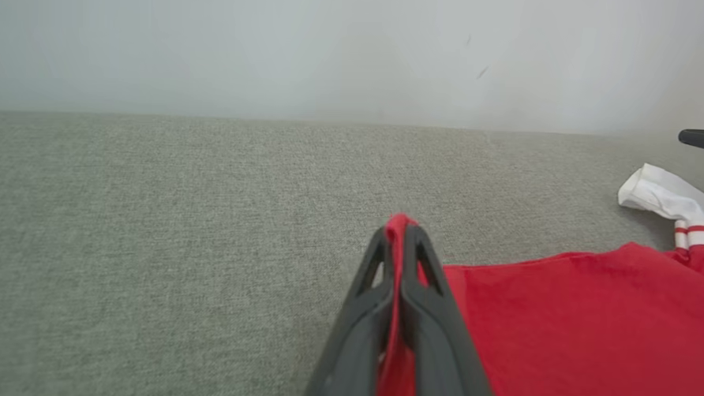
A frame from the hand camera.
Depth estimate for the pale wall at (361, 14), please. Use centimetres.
Roughly 37.6 cm from the viewpoint.

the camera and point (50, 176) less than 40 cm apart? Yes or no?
Yes

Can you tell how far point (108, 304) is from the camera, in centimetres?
It's about 14.2 cm away.

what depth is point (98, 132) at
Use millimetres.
Roughly 236 mm.

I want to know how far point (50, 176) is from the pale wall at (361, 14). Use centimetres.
Around 29.1 cm, point to point.

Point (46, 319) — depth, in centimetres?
I'd estimate 13.5 cm.

